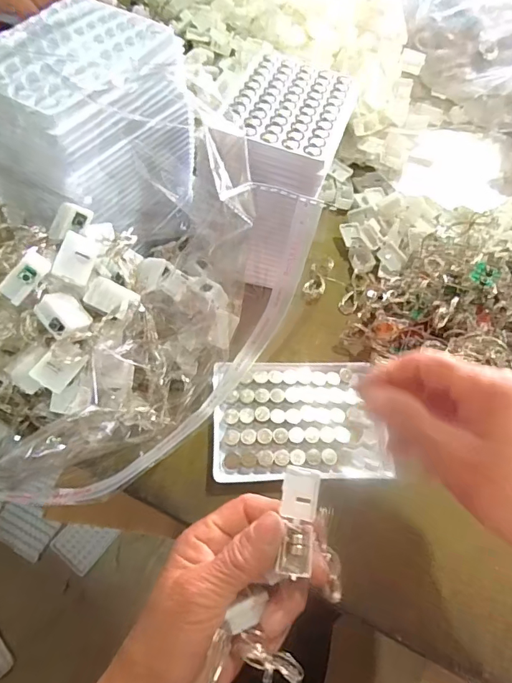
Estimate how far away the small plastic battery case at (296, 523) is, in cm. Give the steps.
Endpoints: (302, 468), (291, 580)
Actual size: about 6.1 cm
Size in the image = sqrt((302 - 291)^2 + (580 - 468)^2) = 113 px
Focal length: about 460 px
Depth = focal length * actual size / size in the image = 460 * 6.1 / 113 = 24.8 cm
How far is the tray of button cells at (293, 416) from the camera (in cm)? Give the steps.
Endpoints: (212, 438), (387, 434)
Actual size: about 13.1 cm
Size in the image = sqrt((387 - 212)^2 + (438 - 434)^2) = 175 px
Depth = focal length * actual size / size in the image = 460 * 13.1 / 175 = 34.4 cm
